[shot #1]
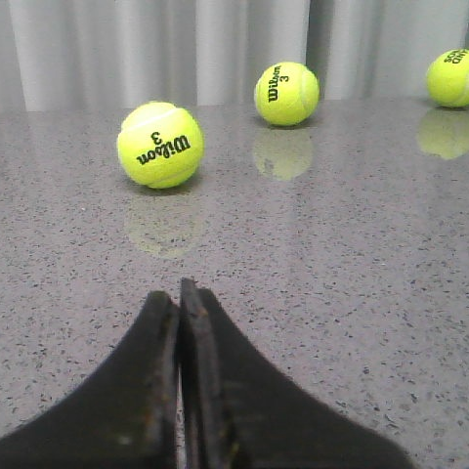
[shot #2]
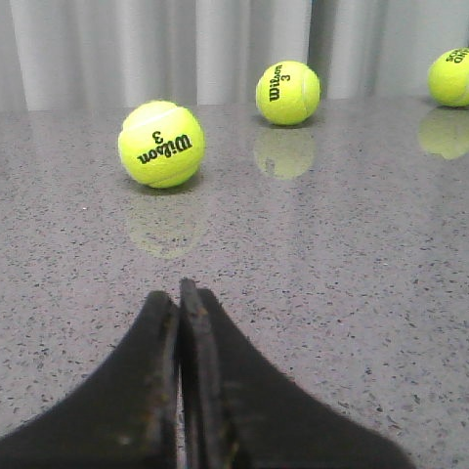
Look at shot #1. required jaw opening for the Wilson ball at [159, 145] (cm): 6.6
